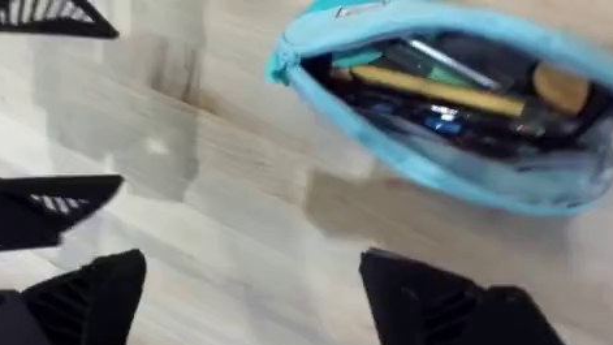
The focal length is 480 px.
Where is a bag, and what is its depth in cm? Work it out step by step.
Location: (548, 180)
Endpoints: (280, 38), (612, 149)
Apparent span = √((612 - 280)² + (149 - 38)²) = 350 px
Actual span ≈ 21.4 cm
Distance from the camera = focal length · actual span / apparent span = 480 · 21.4 / 350 = 29.3 cm
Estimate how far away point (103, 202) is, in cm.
34.3
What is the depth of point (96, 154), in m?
0.49
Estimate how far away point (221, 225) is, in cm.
44.8
